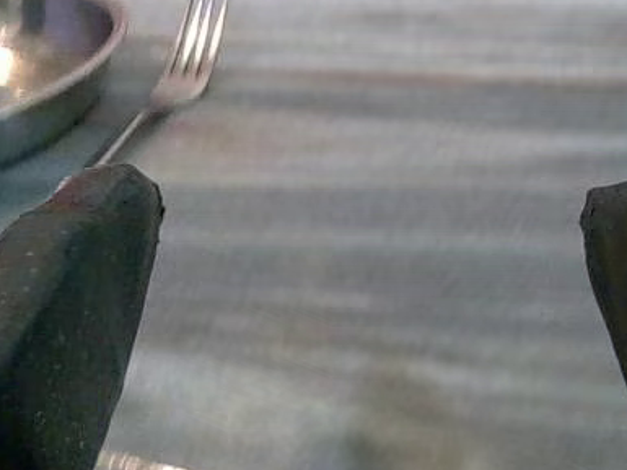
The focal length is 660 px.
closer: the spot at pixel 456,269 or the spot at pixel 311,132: The spot at pixel 456,269.
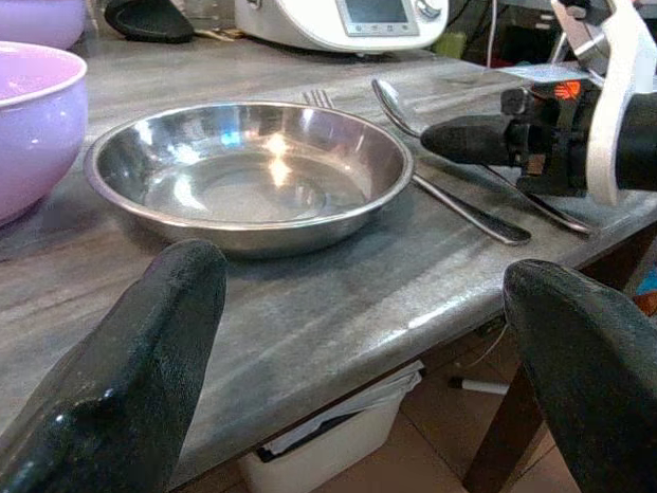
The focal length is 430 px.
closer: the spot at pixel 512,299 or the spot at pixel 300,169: The spot at pixel 512,299.
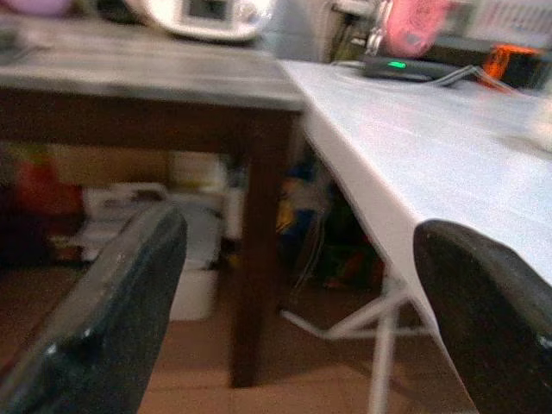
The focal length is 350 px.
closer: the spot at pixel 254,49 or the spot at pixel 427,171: The spot at pixel 427,171.
